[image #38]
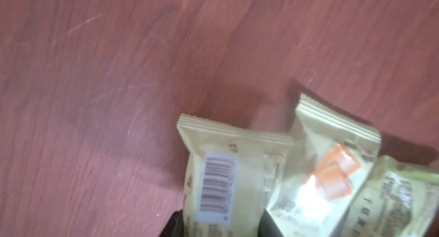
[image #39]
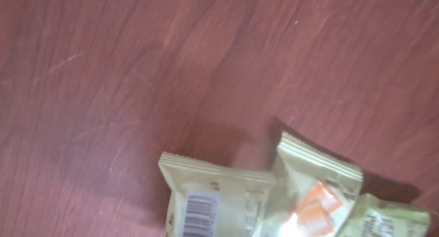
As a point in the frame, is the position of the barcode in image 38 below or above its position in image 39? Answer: above
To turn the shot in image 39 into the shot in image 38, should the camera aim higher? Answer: no
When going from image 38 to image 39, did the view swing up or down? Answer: up
